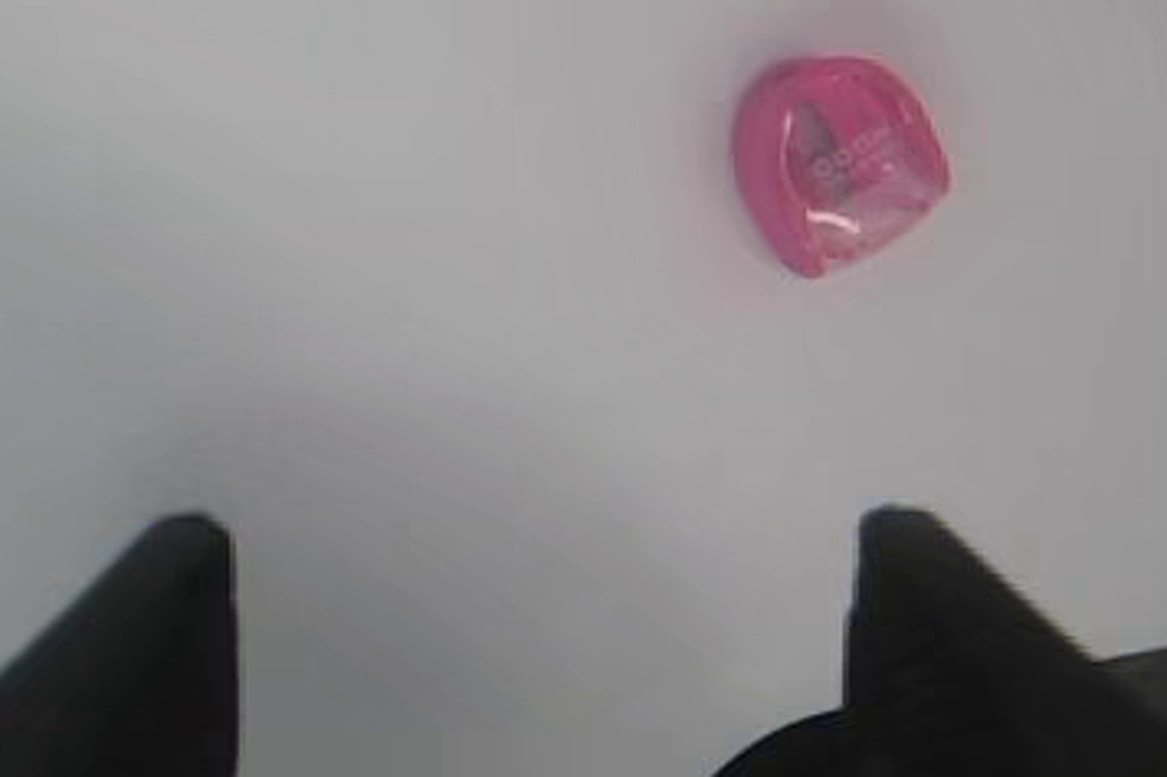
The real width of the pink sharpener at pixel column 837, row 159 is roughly 0.039 metres.
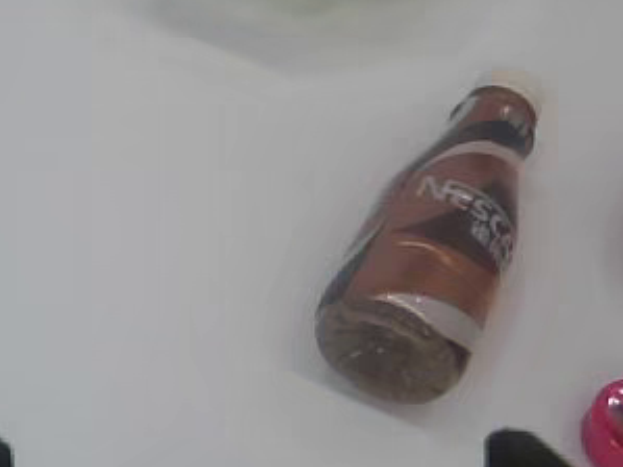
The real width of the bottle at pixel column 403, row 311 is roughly 0.052 metres.
